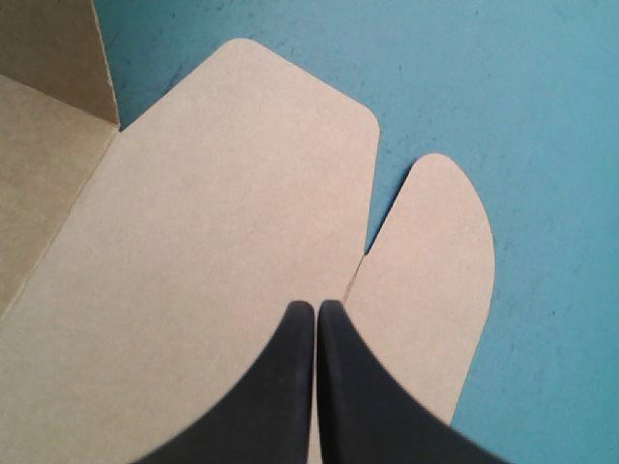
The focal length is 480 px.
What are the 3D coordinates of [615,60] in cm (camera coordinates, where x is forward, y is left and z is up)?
(41.6, -26.5, 12.9)

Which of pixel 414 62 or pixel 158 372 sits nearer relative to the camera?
pixel 158 372

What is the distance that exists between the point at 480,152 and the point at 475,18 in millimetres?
114

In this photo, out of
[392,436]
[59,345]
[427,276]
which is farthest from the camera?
[427,276]

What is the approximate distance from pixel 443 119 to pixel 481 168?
0.048 meters

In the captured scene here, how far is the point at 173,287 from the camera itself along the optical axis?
304mm

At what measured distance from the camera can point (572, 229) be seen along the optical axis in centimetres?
37.6

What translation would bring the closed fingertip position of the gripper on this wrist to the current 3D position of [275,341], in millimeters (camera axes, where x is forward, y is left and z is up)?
(-26, 8, 5)

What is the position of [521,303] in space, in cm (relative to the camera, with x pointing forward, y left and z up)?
(35.6, -15.7, -6.9)

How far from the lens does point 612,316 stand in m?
0.369

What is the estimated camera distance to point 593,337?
36.3 cm

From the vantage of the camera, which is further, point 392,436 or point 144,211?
point 144,211

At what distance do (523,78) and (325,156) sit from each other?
183mm

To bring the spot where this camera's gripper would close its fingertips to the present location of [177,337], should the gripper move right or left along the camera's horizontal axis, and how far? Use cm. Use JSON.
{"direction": "left", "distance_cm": 8.3}

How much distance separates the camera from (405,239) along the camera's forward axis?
34.5 centimetres

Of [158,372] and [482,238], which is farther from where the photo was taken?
[482,238]

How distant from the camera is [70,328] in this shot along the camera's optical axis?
0.940ft

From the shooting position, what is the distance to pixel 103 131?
1.026ft

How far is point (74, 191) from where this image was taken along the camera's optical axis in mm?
301

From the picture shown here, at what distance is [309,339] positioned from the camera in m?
0.098

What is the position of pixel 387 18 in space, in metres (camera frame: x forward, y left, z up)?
(0.376, -0.062, 0.149)

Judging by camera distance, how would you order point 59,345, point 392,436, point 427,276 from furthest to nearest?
point 427,276 → point 59,345 → point 392,436

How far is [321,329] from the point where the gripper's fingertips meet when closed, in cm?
2.1

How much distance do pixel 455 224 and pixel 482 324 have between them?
0.074 m

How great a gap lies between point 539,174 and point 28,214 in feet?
1.191

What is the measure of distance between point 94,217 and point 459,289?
0.831 ft

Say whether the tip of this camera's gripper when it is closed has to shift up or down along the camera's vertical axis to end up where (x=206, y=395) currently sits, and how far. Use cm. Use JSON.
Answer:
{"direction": "down", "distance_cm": 8.3}
